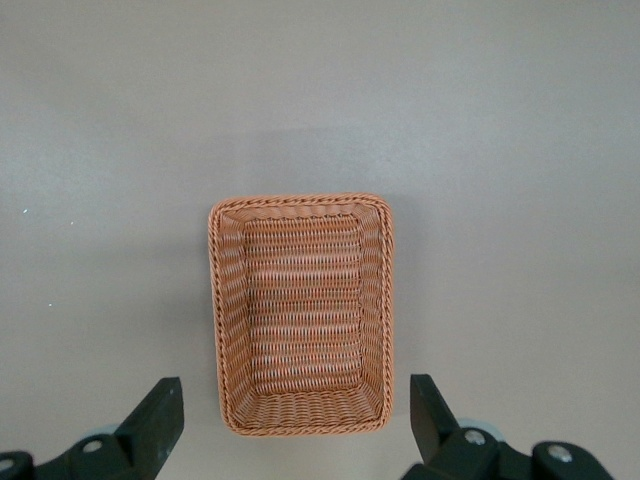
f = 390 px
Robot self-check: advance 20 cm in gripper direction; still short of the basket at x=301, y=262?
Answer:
Yes.
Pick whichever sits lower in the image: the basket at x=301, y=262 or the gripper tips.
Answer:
The gripper tips.
